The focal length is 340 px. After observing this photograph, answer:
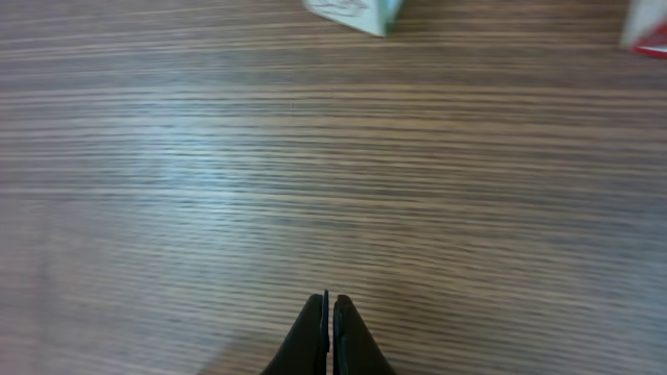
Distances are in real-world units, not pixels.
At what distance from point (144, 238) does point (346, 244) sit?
0.274ft

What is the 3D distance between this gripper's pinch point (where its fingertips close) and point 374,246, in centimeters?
3.4

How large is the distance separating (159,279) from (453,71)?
0.139 m

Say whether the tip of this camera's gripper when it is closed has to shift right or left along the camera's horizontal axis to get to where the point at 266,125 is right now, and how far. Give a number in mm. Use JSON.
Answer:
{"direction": "left", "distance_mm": 25}

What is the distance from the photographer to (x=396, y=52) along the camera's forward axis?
12.7 cm

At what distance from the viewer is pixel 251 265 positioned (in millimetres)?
129

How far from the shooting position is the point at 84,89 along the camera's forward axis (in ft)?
0.495

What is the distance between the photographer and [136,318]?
13.5 centimetres

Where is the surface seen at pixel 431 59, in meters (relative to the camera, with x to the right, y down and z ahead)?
(0.038, -0.047, 0.124)

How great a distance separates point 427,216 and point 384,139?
32 mm

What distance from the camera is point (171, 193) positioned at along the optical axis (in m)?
0.138

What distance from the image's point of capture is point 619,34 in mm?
113

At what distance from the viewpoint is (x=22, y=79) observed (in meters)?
0.158

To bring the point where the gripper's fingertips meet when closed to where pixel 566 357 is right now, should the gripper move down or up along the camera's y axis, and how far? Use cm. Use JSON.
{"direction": "down", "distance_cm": 2.0}

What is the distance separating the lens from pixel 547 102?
0.116 m

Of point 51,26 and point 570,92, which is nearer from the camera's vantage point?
point 570,92

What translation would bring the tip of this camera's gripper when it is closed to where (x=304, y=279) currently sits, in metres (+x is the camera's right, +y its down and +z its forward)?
(-0.009, 0.000, 0.030)

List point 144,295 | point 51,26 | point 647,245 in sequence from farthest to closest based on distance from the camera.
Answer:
point 51,26
point 144,295
point 647,245

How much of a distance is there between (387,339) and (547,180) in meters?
0.077

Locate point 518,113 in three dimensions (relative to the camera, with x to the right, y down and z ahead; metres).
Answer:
(0.066, -0.026, 0.117)

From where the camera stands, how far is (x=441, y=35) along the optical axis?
0.408 ft

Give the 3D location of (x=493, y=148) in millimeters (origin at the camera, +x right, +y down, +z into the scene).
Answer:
(57, -13, 118)

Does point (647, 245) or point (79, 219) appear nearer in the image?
point (647, 245)

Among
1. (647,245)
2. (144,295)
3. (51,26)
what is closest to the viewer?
(647,245)

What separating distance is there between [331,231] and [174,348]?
0.078m

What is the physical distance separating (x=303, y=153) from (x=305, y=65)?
0.035 metres

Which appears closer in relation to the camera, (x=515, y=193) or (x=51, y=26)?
(x=515, y=193)
